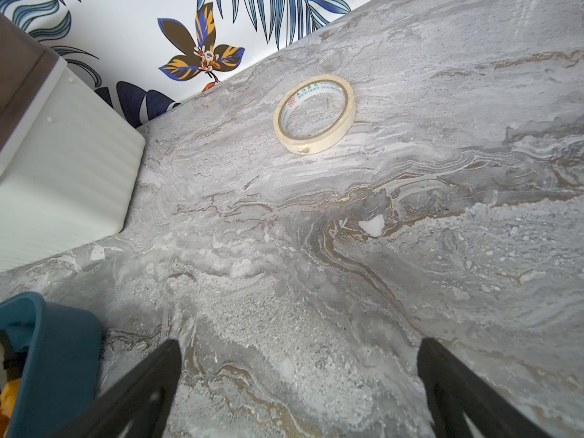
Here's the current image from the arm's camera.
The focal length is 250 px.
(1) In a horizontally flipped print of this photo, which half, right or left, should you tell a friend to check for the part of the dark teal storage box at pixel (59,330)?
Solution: right
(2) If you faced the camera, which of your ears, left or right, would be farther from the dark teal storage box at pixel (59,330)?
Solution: left
